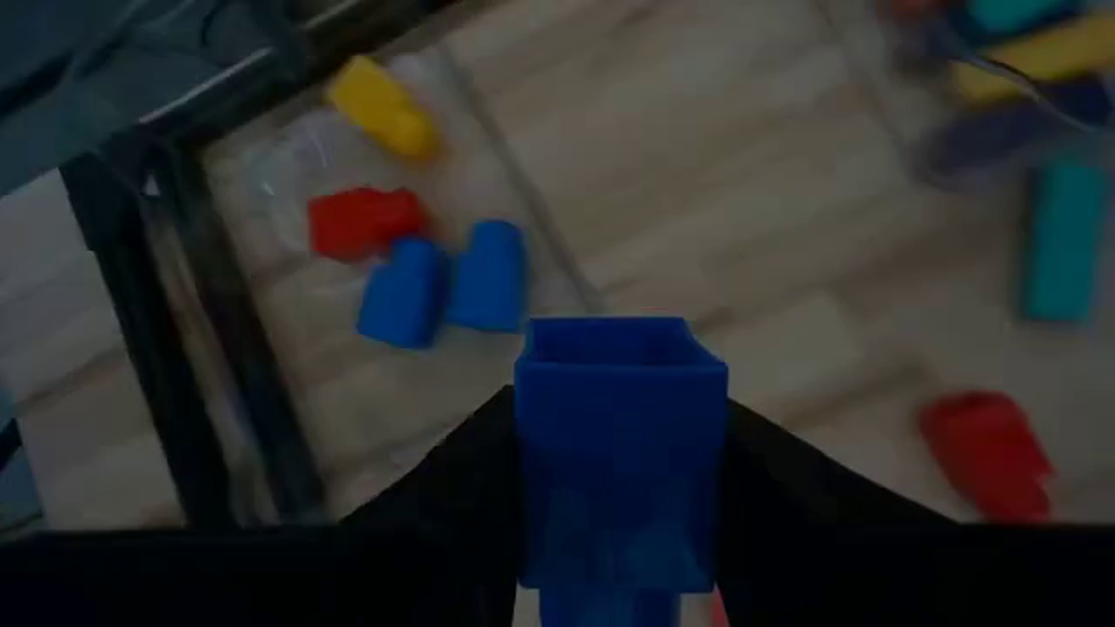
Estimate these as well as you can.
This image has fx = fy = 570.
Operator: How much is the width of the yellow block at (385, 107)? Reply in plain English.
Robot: I'd put it at 3.2 centimeters.
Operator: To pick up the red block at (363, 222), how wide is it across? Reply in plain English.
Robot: Around 3.7 centimeters across.
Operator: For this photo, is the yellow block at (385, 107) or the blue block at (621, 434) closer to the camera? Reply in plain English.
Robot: Looks like the blue block.
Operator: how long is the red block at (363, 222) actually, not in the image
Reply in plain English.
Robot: around 6.5 centimeters
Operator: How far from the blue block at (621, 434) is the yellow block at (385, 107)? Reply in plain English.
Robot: Straight line: 28.1 centimeters.
